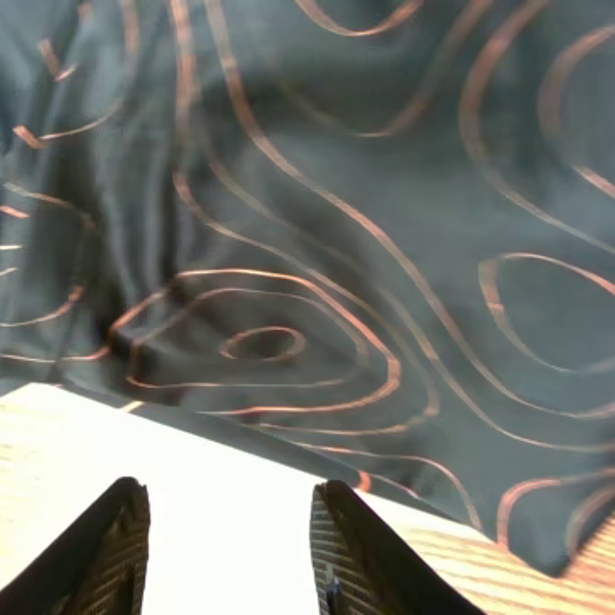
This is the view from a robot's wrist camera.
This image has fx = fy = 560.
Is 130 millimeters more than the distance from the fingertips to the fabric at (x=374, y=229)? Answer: yes
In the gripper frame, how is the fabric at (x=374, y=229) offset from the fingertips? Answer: right: 41 millimeters / up: 26 millimeters / forward: 80 millimeters
